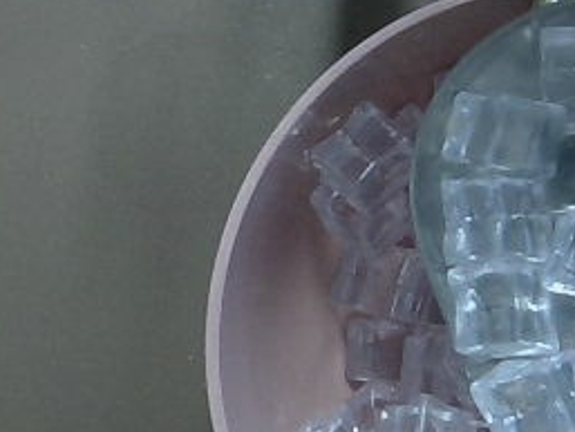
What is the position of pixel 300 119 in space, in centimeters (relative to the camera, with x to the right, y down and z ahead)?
(0.3, -2.6, 27.6)

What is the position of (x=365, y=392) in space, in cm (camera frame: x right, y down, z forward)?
(2.5, 5.6, 33.0)

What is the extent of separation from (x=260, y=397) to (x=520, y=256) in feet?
0.27

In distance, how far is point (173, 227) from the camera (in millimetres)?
367

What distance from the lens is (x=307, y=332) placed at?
1.091 ft

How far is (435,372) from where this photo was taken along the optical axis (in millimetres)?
312

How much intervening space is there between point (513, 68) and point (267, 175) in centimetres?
7.0

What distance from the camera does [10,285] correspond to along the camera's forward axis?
363 millimetres

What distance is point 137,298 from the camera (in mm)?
362

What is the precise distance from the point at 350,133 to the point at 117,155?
0.341ft

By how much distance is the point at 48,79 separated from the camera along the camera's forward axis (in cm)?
37.6

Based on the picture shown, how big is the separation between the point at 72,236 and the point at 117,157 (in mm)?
33

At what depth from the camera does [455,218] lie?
28.0cm

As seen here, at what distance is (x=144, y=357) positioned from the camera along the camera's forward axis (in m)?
0.36

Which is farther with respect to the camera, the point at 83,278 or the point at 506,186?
the point at 83,278

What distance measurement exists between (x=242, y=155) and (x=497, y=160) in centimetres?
11.6

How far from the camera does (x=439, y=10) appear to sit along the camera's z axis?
278mm

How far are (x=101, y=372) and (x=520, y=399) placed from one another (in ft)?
0.49

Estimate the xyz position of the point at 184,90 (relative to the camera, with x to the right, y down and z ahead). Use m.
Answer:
(-0.038, -0.046, 0.376)
